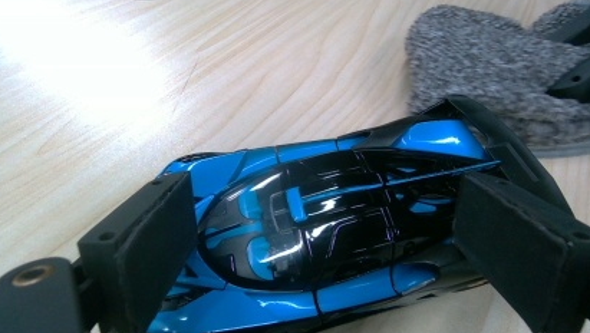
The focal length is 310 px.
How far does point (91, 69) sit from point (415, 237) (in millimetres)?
188

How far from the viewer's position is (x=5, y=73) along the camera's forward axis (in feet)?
0.55

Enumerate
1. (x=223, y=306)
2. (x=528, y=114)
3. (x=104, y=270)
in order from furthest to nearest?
(x=528, y=114)
(x=223, y=306)
(x=104, y=270)

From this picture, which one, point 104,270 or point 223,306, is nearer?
point 104,270

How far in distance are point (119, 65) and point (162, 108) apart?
46 millimetres

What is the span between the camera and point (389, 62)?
192 mm

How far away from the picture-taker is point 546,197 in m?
0.09

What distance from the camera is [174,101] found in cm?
16.4

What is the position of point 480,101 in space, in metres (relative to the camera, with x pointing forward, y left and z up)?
(0.125, -0.074, 0.026)

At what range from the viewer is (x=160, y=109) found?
0.523 ft

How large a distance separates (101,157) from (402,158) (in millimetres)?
130

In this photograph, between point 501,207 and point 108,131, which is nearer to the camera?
point 501,207

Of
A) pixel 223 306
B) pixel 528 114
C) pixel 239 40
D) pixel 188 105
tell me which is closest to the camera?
pixel 223 306

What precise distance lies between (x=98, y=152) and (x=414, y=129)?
0.455 ft

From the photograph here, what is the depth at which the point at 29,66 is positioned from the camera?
0.17 meters

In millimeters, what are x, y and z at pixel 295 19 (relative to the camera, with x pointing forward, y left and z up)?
(214, 0, 101)

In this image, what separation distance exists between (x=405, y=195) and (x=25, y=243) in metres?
0.14

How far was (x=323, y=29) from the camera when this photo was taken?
0.21 meters

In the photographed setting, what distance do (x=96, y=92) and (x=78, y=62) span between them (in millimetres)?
31

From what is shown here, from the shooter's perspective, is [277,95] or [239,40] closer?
[277,95]

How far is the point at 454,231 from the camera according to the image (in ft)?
0.32

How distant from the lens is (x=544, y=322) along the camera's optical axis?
0.06 meters

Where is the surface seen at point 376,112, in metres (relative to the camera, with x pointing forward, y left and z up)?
(0.166, -0.043, 0.029)
